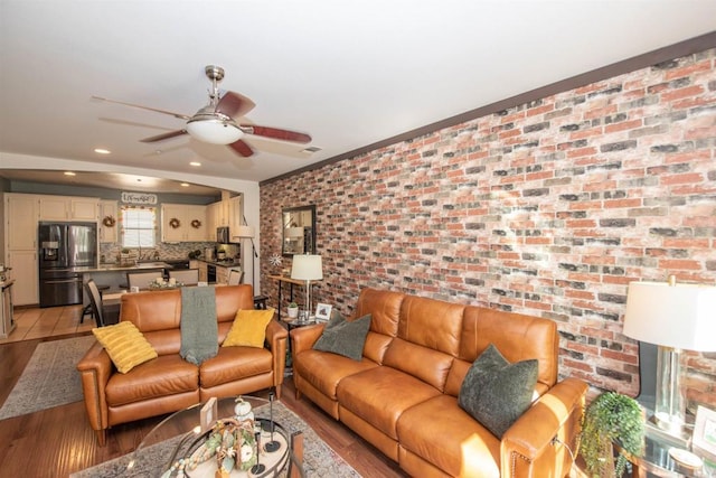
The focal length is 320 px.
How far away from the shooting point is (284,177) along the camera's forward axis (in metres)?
5.88

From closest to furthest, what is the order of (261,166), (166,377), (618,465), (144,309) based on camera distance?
(618,465)
(166,377)
(144,309)
(261,166)

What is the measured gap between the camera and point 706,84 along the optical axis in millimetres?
1834

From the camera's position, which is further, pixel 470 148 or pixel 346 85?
pixel 470 148

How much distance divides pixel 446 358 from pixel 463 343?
0.19 metres

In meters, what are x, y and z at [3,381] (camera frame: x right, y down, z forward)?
(-3.80, 1.53, 3.47)

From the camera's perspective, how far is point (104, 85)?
2496mm

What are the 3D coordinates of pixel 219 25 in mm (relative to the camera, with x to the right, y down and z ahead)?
(-751, -1162, 1760)

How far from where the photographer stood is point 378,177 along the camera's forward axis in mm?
3938

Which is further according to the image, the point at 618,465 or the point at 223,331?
the point at 223,331

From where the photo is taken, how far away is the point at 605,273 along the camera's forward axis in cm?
218

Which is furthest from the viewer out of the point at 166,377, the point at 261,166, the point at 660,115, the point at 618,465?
the point at 261,166

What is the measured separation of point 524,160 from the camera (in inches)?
102

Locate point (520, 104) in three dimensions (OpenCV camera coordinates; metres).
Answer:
(1.31, -1.08, 2.61)

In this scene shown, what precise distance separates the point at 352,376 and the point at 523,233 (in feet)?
5.86

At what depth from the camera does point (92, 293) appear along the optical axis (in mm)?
4199

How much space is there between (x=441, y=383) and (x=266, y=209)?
5.03 meters

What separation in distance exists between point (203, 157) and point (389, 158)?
2815 millimetres

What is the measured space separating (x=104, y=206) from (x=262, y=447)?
26.8 ft

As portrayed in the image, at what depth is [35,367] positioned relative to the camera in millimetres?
3811

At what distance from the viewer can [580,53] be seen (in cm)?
203

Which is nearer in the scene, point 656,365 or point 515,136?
point 656,365

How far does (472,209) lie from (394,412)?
1814 millimetres
